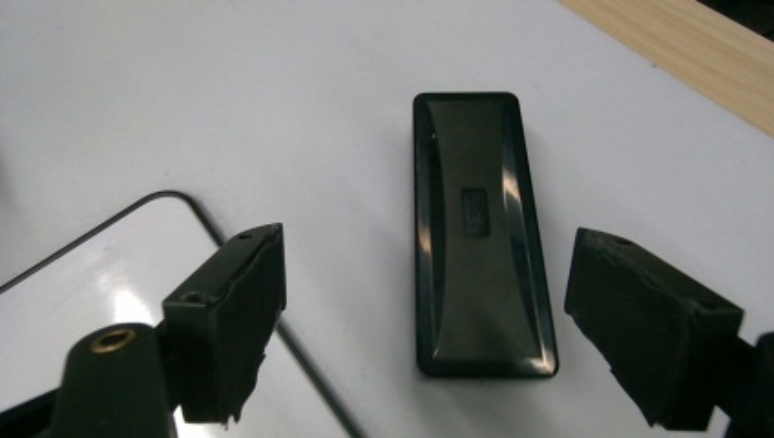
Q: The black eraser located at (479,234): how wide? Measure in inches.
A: around 1.8 inches
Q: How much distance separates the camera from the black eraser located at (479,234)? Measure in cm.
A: around 15.1 centimetres
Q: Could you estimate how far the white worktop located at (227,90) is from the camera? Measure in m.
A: around 0.224 metres
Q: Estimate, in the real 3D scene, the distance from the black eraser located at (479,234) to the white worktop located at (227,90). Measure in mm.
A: around 165 millimetres
